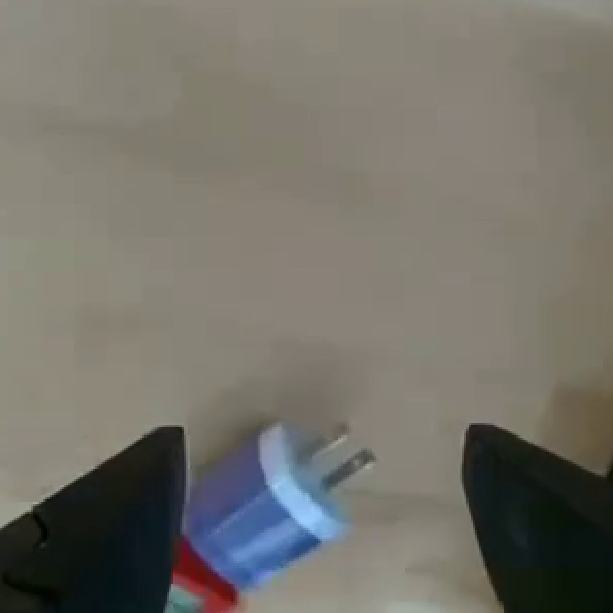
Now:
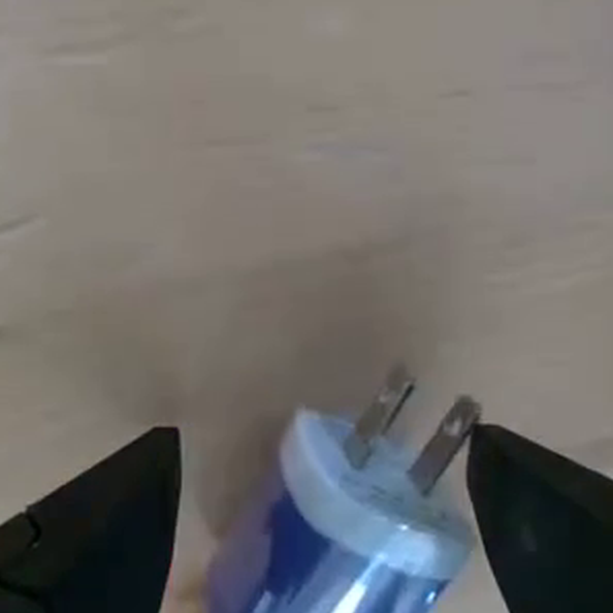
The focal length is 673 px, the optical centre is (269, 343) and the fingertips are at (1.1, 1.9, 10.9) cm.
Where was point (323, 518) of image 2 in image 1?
[275, 485]
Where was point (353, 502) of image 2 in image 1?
[292, 483]
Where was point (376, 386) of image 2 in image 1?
[324, 429]
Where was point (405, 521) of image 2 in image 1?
[313, 501]
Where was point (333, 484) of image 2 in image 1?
[286, 469]
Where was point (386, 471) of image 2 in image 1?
[313, 476]
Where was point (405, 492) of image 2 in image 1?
[318, 487]
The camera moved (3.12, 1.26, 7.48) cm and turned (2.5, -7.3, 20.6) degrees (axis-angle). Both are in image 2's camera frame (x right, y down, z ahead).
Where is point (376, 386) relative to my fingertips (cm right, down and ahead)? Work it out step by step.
Match in image 1: (324, 429)
Lens distortion: small
Without the rotation = (324, 429) rotated by (-2.5, 7.3, -20.6) degrees = (444, 419)
Shift in x = 444 - 376 = 68 px
Pixels from centre = 444 - 269 = 175 px
Depth = (focal length · move right - pixels from centre · move ahead) / shift = (673 · 3.12 - 175 · 7.48) / 68 = (2099.76 - 1309) / 68 = 790.76 / 68 = 11.6 cm
Right of the camera = (x - centre x) · depth / focal length = (376 - 269) · 11.6 / 673 = 1.8 cm
Down from the camera = (y - centre y) · depth / focal length = (386 - 343) · 11.6 / 673 = 0.7 cm
From the fingertips = (right, down, depth) - fingertips = (1.8, 0.7, 11.6) - (1.1, 1.9, 10.9) = (0.7, -1.2, 0.7) cm
Would closing now pinch that exact spot? maybe
